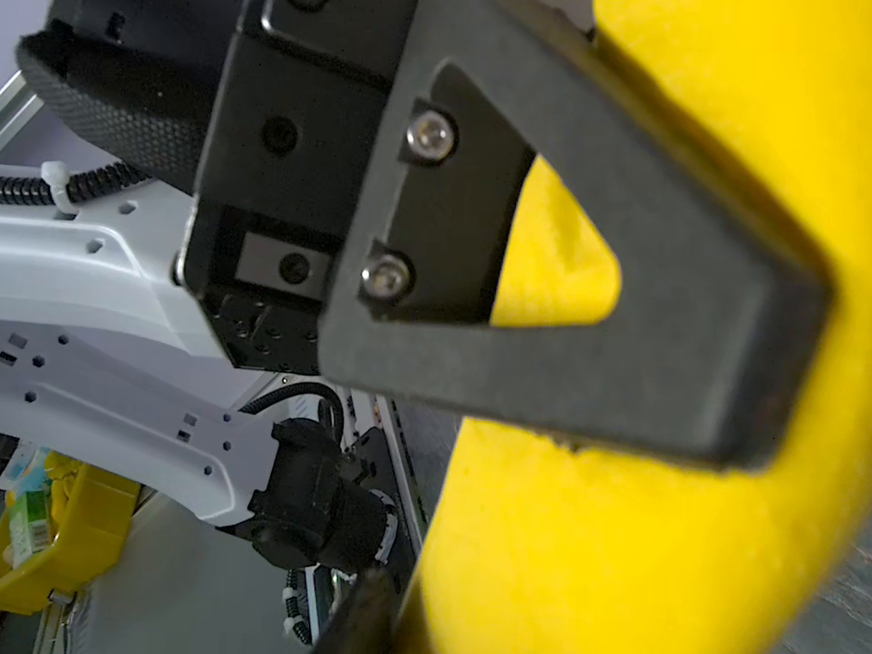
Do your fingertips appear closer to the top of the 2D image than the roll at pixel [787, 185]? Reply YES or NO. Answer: NO.
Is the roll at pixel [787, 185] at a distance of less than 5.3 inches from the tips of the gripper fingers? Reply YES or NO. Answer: YES.
